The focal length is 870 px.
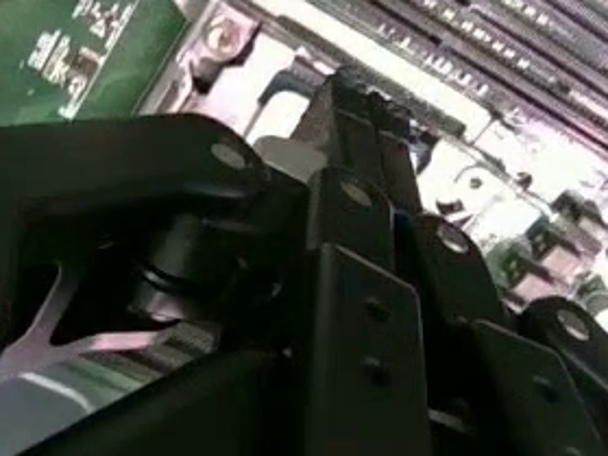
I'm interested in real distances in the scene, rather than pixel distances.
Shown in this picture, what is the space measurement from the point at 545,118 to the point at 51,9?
115mm

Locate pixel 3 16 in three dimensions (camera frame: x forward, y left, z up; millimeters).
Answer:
(187, 66, 47)

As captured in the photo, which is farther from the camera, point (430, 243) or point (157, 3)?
point (157, 3)

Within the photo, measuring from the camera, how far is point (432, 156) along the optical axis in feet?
0.659

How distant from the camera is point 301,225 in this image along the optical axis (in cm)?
11.2

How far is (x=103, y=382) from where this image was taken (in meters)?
0.246

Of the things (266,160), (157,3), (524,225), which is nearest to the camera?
(266,160)

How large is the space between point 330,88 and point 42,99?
82mm

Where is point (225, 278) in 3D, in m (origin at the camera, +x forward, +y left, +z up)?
(0.109, 0.010, -0.006)

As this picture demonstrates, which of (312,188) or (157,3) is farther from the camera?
(157,3)

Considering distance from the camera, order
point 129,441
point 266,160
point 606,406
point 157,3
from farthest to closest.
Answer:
1. point 157,3
2. point 266,160
3. point 606,406
4. point 129,441

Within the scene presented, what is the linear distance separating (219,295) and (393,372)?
33mm

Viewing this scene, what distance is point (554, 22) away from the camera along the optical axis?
188 millimetres

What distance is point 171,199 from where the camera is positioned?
102 mm

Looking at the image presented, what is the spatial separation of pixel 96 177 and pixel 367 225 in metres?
0.036

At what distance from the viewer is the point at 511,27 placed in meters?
0.188

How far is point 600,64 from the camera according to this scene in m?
0.195

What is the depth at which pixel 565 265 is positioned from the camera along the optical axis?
0.223m

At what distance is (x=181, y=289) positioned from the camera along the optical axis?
108 mm

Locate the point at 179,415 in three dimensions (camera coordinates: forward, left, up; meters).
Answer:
(0.077, 0.011, -0.016)

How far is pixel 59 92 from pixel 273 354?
0.128 meters

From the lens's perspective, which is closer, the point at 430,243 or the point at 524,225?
the point at 430,243
